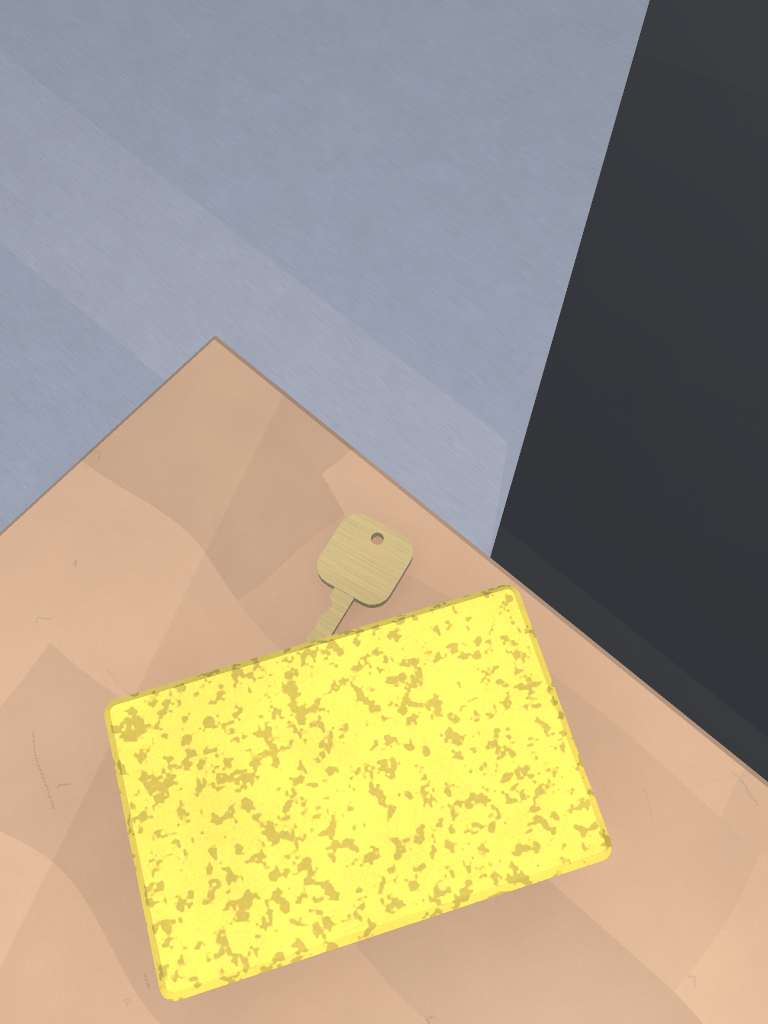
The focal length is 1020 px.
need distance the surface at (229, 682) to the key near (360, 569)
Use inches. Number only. 2.4
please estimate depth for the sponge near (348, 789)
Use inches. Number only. 10.0
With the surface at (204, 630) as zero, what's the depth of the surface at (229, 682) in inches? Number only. -1.6
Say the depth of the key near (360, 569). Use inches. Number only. 12.2
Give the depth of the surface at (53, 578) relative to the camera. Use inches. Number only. 12.3
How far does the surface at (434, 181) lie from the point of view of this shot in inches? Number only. 58.6
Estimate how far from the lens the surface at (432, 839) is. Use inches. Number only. 9.8
